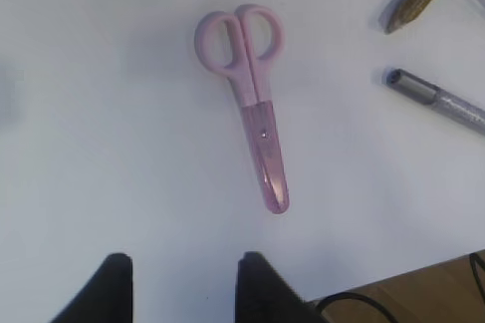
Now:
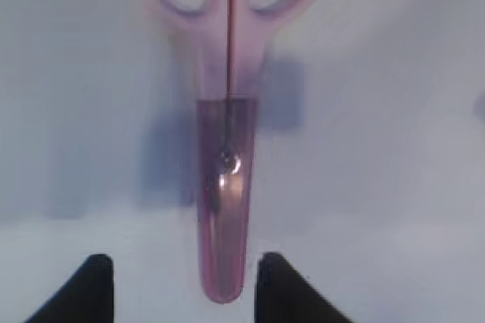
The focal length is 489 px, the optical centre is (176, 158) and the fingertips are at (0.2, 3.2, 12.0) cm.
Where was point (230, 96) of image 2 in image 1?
[259, 101]
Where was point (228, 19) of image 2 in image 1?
[249, 64]
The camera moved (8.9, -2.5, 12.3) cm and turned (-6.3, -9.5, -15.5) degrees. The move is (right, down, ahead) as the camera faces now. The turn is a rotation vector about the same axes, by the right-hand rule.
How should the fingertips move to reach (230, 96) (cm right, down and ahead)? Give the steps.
Match in image 1: (259, 101)
Lens distortion: small
With the camera's turn undone = (259, 101) rotated by (6.3, 9.5, 15.5) degrees = (368, 80)
Shift in x = 368 − 230 = 138 px
Pixels from centre = 368 − 176 = 192 px
Depth = (focal length × move right − pixels from centre × move ahead) ÷ shift = (489 × 8.9 − 192 × 12.3) ÷ 138 = (4352.1 − 2361.6) ÷ 138 = 1990.5 ÷ 138 = 14.4 cm
Right of the camera = (x − centre x) × depth ÷ focal length = (230 − 176) × 14.4 ÷ 489 = 1.6 cm
Down from the camera = (y − centre y) × depth ÷ focal length = (96 − 158) × 14.4 ÷ 489 = -1.8 cm
From the fingertips = (right, down, depth) − fingertips = (1.6, -1.8, 14.4) − (0.2, 3.2, 12.0) = (1.4, -5.0, 2.4) cm
Between the fingers? no
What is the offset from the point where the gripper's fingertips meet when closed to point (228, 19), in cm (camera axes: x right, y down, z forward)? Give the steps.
Match in image 1: (249, 64)
Lens distortion: small
With the camera's turn undone = (249, 64) rotated by (6.3, 9.5, 15.5) degrees = (369, 38)
Shift in x = 369 − 228 = 141 px
Pixels from centre = 369 − 176 = 193 px
Depth = (focal length × move right − pixels from centre × move ahead) ÷ shift = (489 × 8.9 − 193 × 12.3) ÷ 141 = (4352.1 − 2373.9) ÷ 141 = 1978.2 ÷ 141 = 14.0 cm
Right of the camera = (x − centre x) × depth ÷ focal length = (228 − 176) × 14.0 ÷ 489 = 1.5 cm
Down from the camera = (y − centre y) × depth ÷ focal length = (19 − 158) × 14.0 ÷ 489 = -4.0 cm
From the fingertips = (right, down, depth) − fingertips = (1.5, -4.0, 14.0) − (0.2, 3.2, 12.0) = (1.3, -7.2, 2.0) cm
Between the fingers? no
